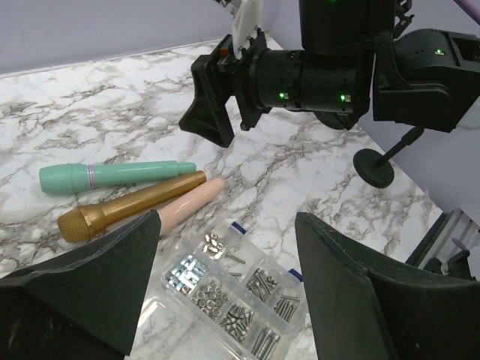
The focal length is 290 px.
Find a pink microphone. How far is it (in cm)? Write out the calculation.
Location: (187, 204)
Edge pixels: (183, 195), (194, 211)
Size in pixels = √((194 - 183)² + (211 - 195)²) = 19 px
Actual size ≈ 3.3 cm
Depth = focal length · actual size / size in pixels = 290 · 3.3 / 19 = 50.4 cm
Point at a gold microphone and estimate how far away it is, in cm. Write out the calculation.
Location: (82, 223)
Edge pixels: (62, 233), (184, 174)
Size in pixels = √((184 - 62)² + (233 - 174)²) = 136 px
Actual size ≈ 19.9 cm
Depth = focal length · actual size / size in pixels = 290 · 19.9 / 136 = 42.4 cm
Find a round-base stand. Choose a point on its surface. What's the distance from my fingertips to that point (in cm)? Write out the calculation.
Where the fingertips would meet: at (229, 220), depth ≈ 14.9 cm
Round-base stand: at (379, 176), depth ≈ 69.9 cm
Ahead = object depth - fingertip depth = 69.9 - 14.9 = 55.0 cm
Right of the fingertips ≈ 33.4 cm
Down from the fingertips ≈ -3.6 cm
Distance = √(ahead² + right² + down²) = √(55.0² + 33.4² + (-3.6)²) = 64.4 cm
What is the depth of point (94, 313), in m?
0.082
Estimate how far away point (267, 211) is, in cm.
55.1
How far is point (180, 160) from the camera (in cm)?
54.7
